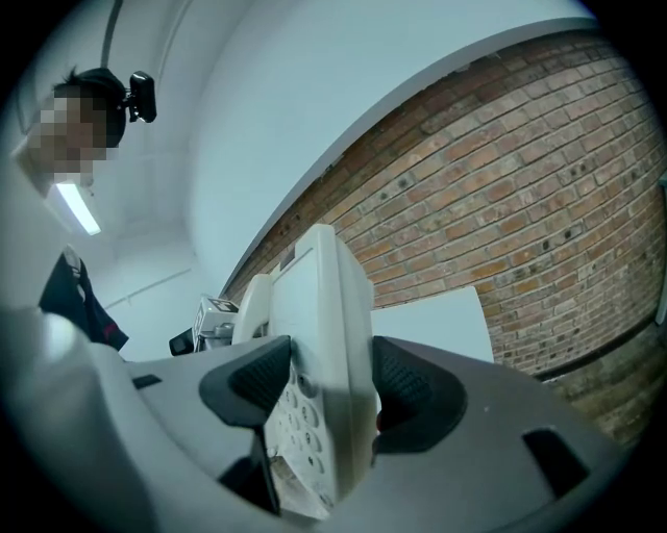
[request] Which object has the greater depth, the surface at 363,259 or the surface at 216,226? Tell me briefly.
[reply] The surface at 216,226 is the farther one.
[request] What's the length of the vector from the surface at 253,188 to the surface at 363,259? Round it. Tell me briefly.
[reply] Roughly 0.68m.
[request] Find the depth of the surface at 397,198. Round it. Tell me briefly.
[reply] Maybe 0.53m.
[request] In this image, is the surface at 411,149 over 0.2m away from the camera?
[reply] yes
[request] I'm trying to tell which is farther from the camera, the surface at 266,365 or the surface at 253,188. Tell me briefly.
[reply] My answer is the surface at 253,188.
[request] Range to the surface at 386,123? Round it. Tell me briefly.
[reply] I'd estimate 0.44m.
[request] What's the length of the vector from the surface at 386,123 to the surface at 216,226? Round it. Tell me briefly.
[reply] Best guess: 1.51m.
